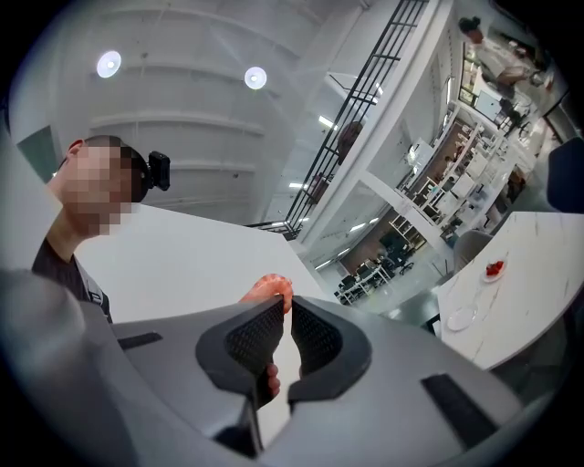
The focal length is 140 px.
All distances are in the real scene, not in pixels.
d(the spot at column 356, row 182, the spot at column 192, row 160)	15.2 feet
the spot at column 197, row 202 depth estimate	14.8 feet
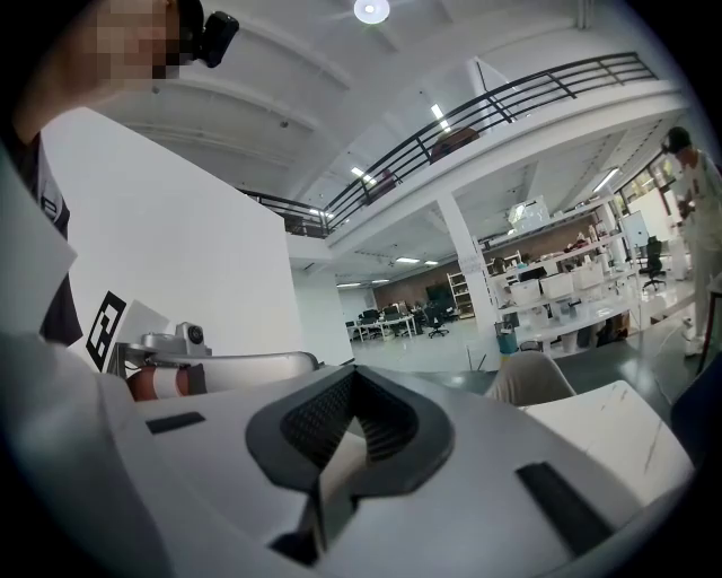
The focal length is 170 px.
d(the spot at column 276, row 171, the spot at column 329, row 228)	9.0 feet
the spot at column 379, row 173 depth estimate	9.3 feet
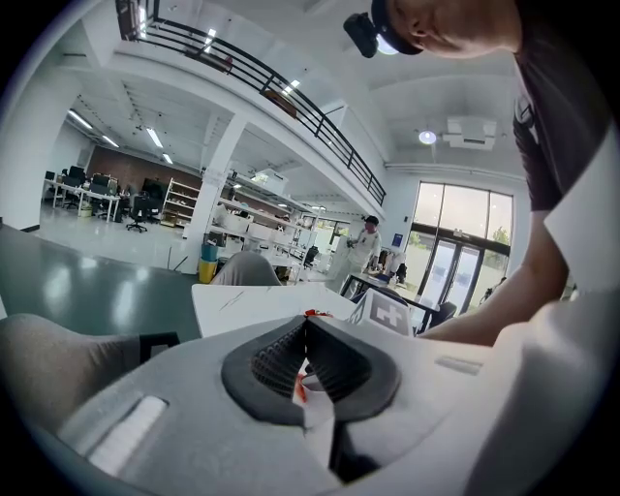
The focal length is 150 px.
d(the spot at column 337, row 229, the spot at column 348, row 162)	11.1 feet
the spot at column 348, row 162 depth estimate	11.9 feet
